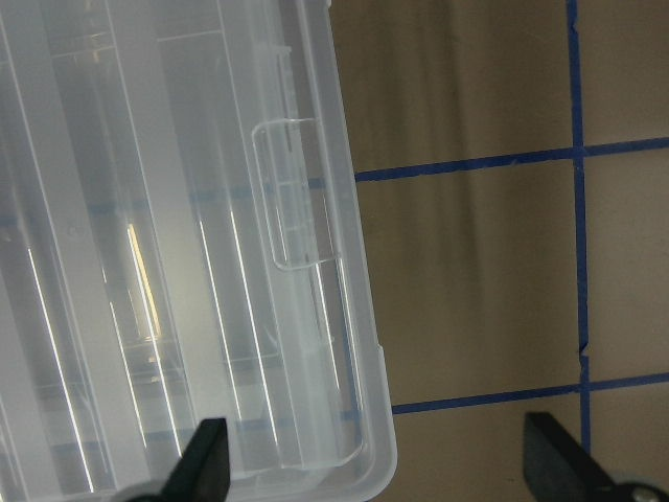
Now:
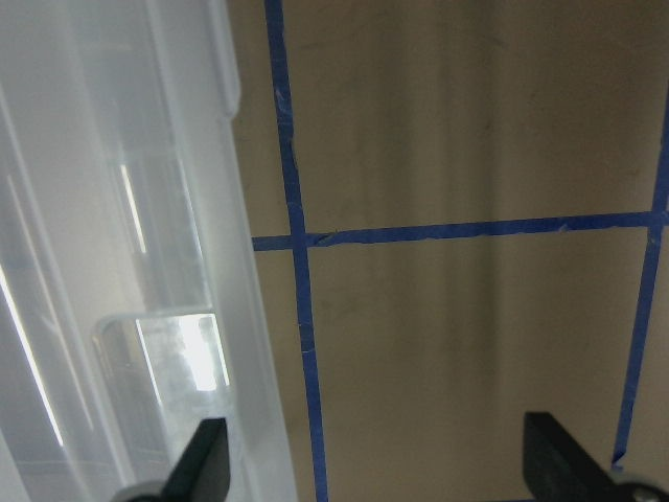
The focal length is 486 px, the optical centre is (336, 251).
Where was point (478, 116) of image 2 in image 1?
[447, 87]
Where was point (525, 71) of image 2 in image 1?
[474, 56]
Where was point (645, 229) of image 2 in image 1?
[571, 160]
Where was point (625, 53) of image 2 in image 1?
[538, 42]
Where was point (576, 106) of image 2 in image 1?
[511, 77]
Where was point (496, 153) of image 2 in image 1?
[461, 111]
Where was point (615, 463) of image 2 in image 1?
[581, 353]
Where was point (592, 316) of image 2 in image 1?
[544, 228]
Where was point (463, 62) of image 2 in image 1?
[434, 52]
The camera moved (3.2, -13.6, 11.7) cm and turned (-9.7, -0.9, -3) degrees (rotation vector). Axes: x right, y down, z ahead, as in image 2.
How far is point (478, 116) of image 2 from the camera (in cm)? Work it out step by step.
Match in image 1: (447, 87)
Lens distortion: small
With the camera's turn undone = (447, 87) rotated by (9.7, 0.9, 3) degrees = (475, -5)
Disparity in y = -5 - 116 = -121 px
Pixels from centre = -5 - 251 = -256 px
Depth = (focal length × move down - pixels from centre × move ahead) / disparity = (486 × (-13.6) - (-256) × 11.7) / (-121) = (-6609.6 - (-2995.2)) / (-121) = -3614.4 / (-121) = 29.9 cm
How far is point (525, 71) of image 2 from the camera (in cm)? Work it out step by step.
Match in image 1: (474, 56)
Lens distortion: small
With the camera's turn undone = (474, 56) rotated by (9.7, 0.9, 3) degrees = (508, -40)
Disparity in y = -40 - 71 = -111 px
Pixels from centre = -40 - 251 = -291 px
Depth = (focal length × move down - pixels from centre × move ahead) / disparity = (486 × (-13.6) - (-291) × 11.7) / (-111) = (-6609.6 - (-3404.7)) / (-111) = -3204.9 / (-111) = 28.9 cm
